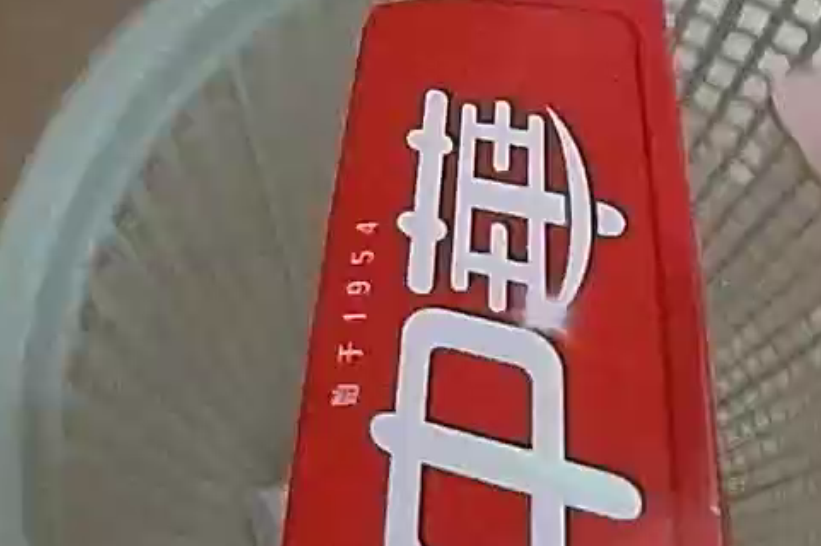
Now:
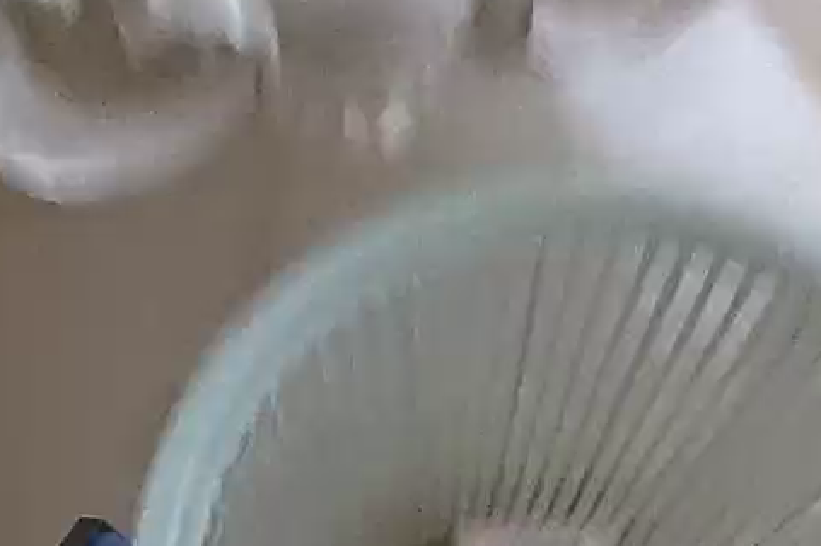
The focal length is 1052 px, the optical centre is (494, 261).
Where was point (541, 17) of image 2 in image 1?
out of view
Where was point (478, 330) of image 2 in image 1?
hidden
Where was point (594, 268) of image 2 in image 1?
out of view
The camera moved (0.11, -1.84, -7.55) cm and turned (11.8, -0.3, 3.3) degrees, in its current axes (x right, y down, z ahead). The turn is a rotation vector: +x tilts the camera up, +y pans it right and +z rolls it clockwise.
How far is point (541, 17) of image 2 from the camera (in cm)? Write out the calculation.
Same point in image 1: out of view, so can't triangulate
Depth ≈ 25.0 cm
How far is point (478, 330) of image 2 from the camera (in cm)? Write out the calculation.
Same point in image 1: hidden, so can't triangulate
Depth ≈ 34.8 cm
